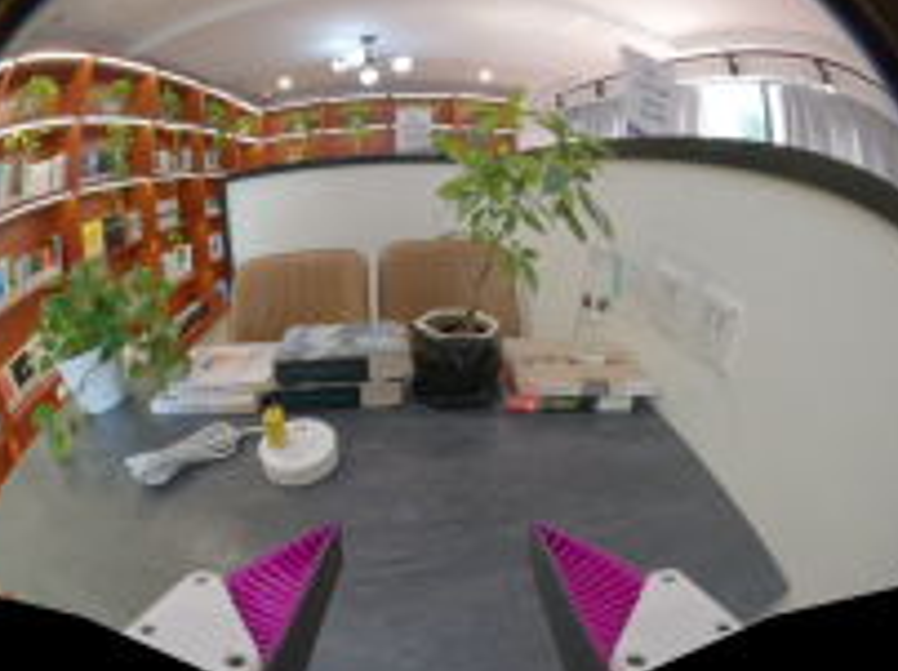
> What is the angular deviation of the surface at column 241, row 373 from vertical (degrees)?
87
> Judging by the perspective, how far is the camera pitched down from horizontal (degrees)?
22
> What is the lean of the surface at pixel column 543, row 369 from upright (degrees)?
88
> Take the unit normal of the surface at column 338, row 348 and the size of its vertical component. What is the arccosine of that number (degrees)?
2
